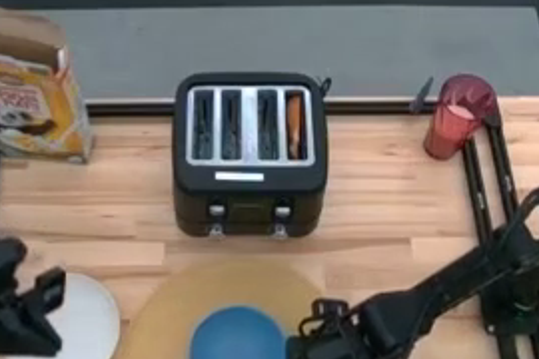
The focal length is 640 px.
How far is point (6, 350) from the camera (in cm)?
69.9
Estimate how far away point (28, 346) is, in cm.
68.9
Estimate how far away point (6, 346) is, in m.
0.699
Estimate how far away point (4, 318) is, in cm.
68.8
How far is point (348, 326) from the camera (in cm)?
80.5
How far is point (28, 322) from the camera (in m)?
0.725
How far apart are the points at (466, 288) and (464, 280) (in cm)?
0.9
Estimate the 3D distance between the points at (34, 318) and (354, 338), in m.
0.387
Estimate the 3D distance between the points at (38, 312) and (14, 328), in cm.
3.7
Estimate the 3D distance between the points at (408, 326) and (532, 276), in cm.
25.6
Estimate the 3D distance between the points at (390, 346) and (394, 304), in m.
0.052
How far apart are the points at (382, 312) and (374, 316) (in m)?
0.012
